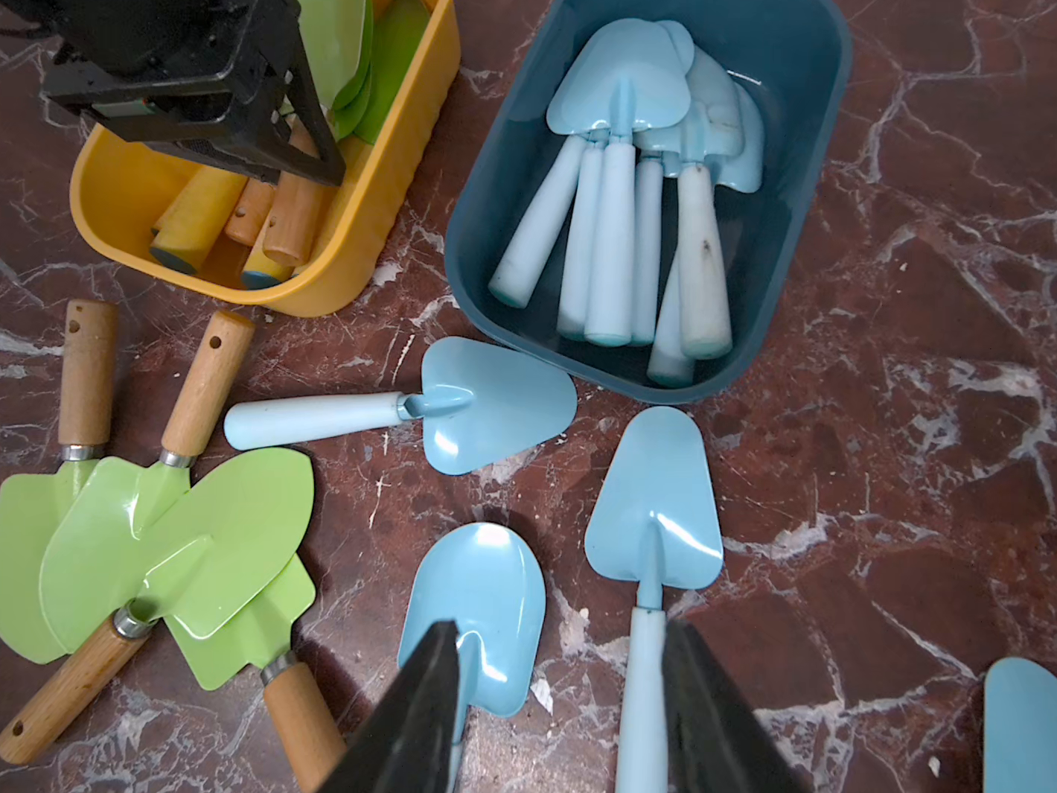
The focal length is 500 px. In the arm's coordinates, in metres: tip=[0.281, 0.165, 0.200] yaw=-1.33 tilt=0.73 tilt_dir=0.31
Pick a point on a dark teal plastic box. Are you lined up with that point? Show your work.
Dark teal plastic box: at (764, 22)
Going straight down, the gripper lands at: (582, 549)
Offset right in the picture ~ 0.115 m
Offset up in the picture ~ 0.289 m
Picture right, in the arm's axes = (cos(yaw), sin(yaw)) = (cos(-1.33), sin(-1.33)) = (0.238, -0.971)
Picture up, in the arm's axes = (-sin(yaw), cos(yaw)) = (0.971, 0.238)
Move = offset right * picture right + offset up * picture up = 0.115 * (0.238, -0.971) + 0.289 * (0.971, 0.238) = (0.308, -0.043) m
Target = tip + move = (0.281, 0.165) + (0.308, -0.043) = (0.589, 0.122) m
Length of the move = sqrt(0.308**2 + (-0.043)**2) = 0.311 m
Lined up (within 0.02 m)? 0.311 >= 0.02, so no
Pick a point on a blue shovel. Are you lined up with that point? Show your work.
Blue shovel: at (655, 534)
Going straight down, the gripper lands at: (582, 549)
Offset right in the picture ~ 0.041 m
Offset up in the picture ~ 0.008 m
Picture right, in the arm's axes = (cos(yaw), sin(yaw)) = (cos(-1.33), sin(-1.33)) = (0.238, -0.971)
Picture up, in the arm's axes = (-sin(yaw), cos(yaw)) = (0.971, 0.238)
Move = offset right * picture right + offset up * picture up = 0.041 * (0.238, -0.971) + 0.008 * (0.971, 0.238) = (0.018, -0.038) m
Target = tip + move = (0.281, 0.165) + (0.018, -0.038) = (0.299, 0.127) m
Length of the move = sqrt(0.018**2 + (-0.038)**2) = 0.042 m
Lined up (within 0.02 m)? 0.042 >= 0.02, so no
